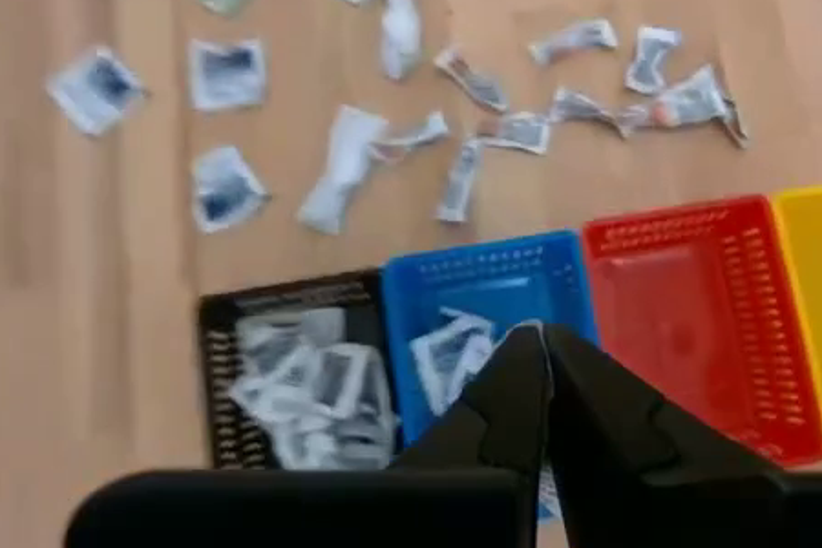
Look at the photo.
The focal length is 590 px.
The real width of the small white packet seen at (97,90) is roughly 5 cm.
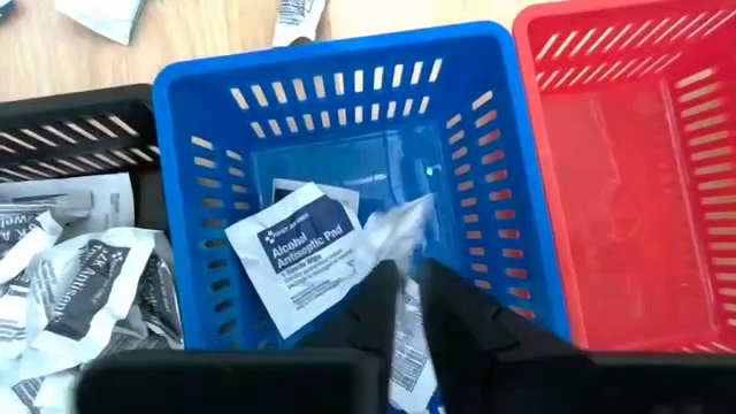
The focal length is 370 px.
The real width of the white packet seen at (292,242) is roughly 5 cm.
